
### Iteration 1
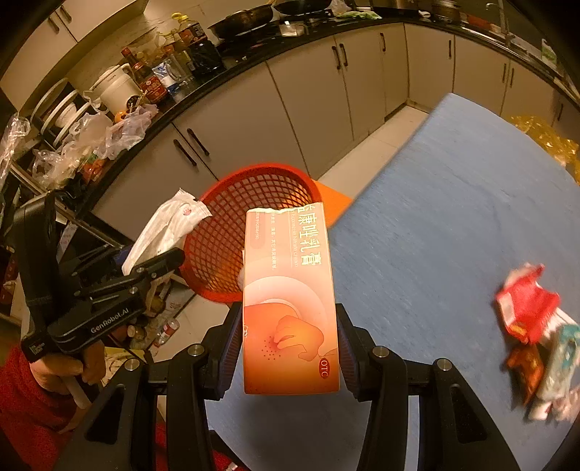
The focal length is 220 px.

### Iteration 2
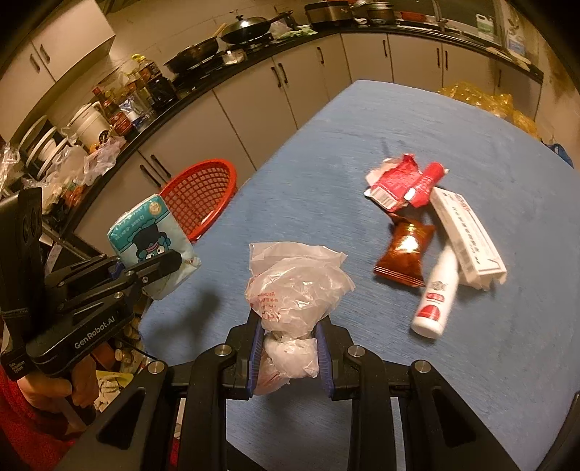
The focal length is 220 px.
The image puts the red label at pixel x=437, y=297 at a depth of 14 cm.
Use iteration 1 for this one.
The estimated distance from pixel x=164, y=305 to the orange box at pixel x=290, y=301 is 121 cm.
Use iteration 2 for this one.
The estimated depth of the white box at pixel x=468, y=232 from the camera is 15 cm.
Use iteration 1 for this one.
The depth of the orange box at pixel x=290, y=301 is 10 cm.
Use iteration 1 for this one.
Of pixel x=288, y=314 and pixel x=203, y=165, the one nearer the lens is pixel x=288, y=314.
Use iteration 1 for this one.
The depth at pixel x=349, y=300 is 20 cm.
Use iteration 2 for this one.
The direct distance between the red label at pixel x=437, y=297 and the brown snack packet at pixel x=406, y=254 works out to 5 cm.
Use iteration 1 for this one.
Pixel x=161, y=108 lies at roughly 53 cm from the camera.
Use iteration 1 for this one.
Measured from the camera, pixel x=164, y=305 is 107 cm away.
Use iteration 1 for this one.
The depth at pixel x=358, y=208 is 23 cm.
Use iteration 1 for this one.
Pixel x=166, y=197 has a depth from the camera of 68 cm.
